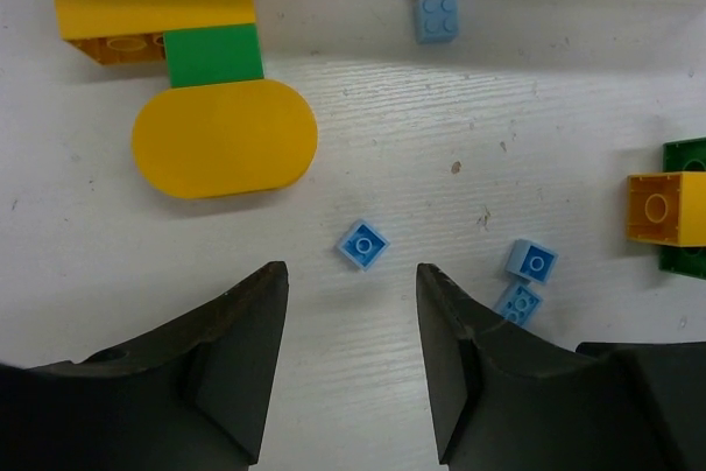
[request] Ranking the objects by how close they appear to the image's bottom edge, closest first, does the tiny light blue brick located at (531, 262) rank above the green block located at (213, 54)?
Options: no | yes
[reply] yes
[request] Suppose the picture is reflected across a vertical line. Would the green block located at (213, 54) then sit to the left or right of the tiny light blue brick located at (531, 262)?
Options: left | right
[reply] right
[request] Turn the image a quarter turn anticlockwise: which of the tiny light blue brick located at (531, 262) or the green block located at (213, 54) is then nearer the right-hand edge?
Options: the green block | the tiny light blue brick
[reply] the tiny light blue brick
[request] If the gripper moved sideways into the green block located at (213, 54), which side of the gripper, right or left, would lead into the contact, as the camera sees it?
Options: left | right
[reply] left
